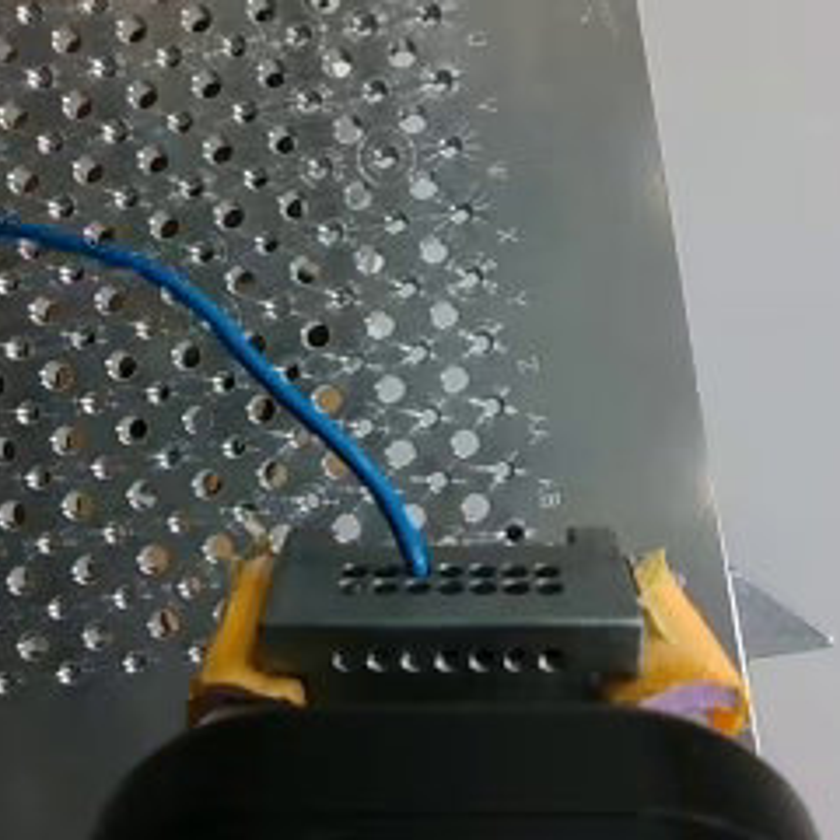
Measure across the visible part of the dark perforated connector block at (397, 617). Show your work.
Real size ~ 3.9 cm
Opposite edges: (263, 619), (638, 614)
Size in pixels = sqrt((638 - 263)**2 + (619 - 614)**2) = 375 px
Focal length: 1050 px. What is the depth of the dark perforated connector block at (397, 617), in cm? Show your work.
Distance from the camera = focal length * real size / size in pixels = 1050 * 3.9 / 375 = 10.9 cm
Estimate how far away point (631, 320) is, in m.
0.320
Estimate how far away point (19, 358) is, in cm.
32.2
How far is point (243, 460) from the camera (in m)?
0.321
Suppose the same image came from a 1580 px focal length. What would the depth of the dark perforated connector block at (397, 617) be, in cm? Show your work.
Distance from the camera = focal length * real size / size in pixels = 1580 * 3.9 / 375 = 16.4 cm
